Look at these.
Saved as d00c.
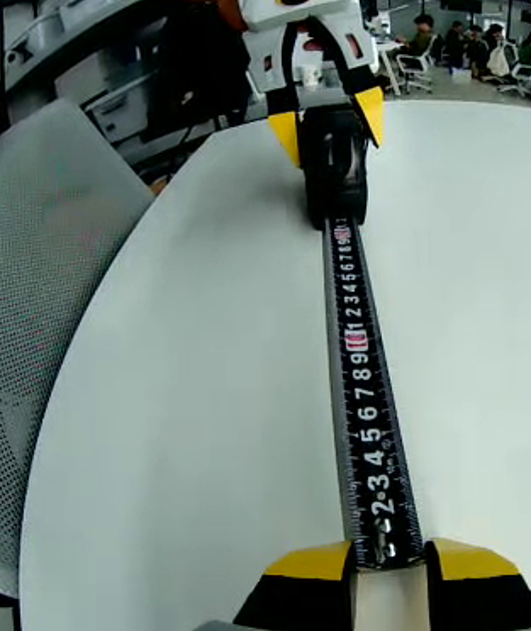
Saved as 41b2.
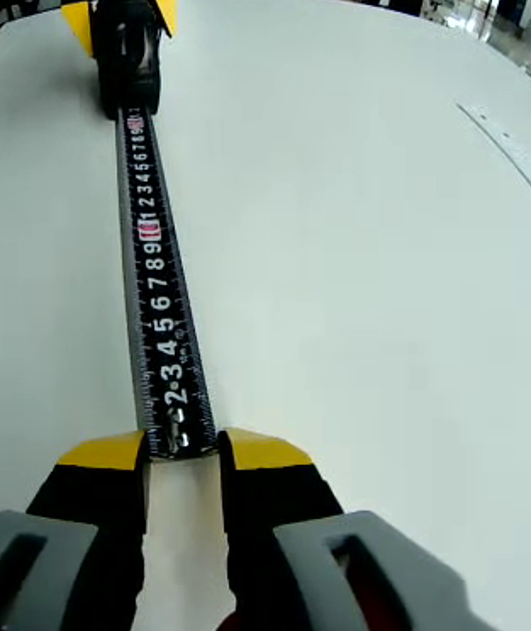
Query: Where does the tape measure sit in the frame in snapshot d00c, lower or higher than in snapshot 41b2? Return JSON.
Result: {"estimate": "lower"}
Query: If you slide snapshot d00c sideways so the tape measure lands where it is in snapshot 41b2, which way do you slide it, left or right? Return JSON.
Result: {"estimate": "left"}
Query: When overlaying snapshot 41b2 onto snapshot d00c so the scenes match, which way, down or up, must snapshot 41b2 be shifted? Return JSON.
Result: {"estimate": "down"}
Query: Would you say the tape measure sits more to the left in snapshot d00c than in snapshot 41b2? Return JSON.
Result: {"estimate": "no"}
